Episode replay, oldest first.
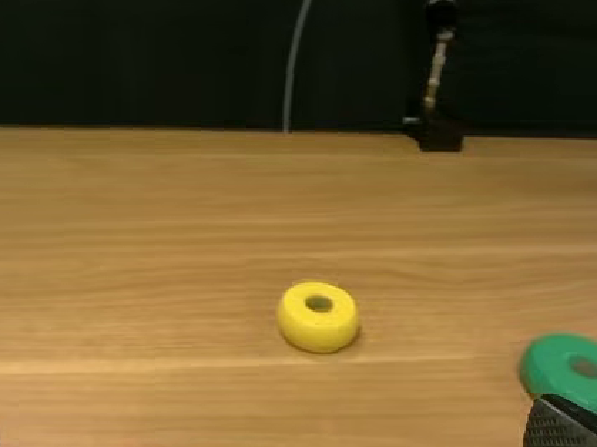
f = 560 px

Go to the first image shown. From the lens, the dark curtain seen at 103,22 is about 624 millimetres away.
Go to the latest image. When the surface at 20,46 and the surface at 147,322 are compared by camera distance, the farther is the surface at 20,46.
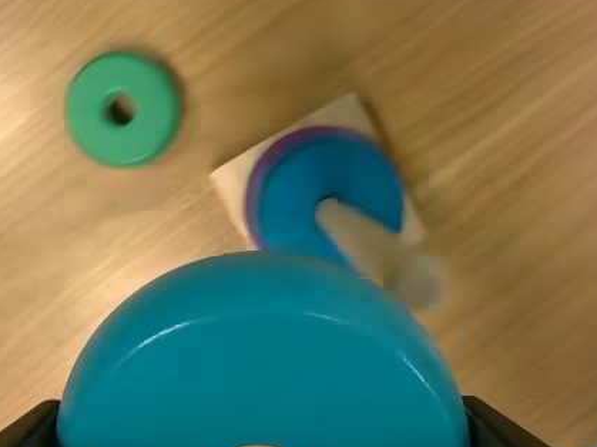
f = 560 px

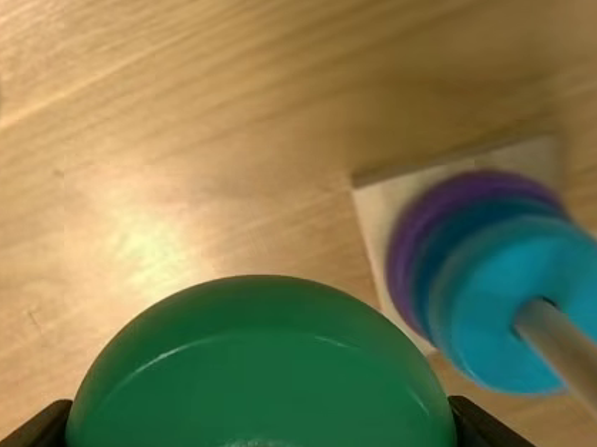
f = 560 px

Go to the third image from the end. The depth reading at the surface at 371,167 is 560 millimetres.
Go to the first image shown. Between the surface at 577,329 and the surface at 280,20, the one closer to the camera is the surface at 577,329.
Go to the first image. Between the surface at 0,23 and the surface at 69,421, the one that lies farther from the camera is the surface at 0,23.
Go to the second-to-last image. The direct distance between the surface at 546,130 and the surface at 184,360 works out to 293 millimetres.
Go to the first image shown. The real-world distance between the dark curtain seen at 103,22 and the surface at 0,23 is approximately 114 millimetres.
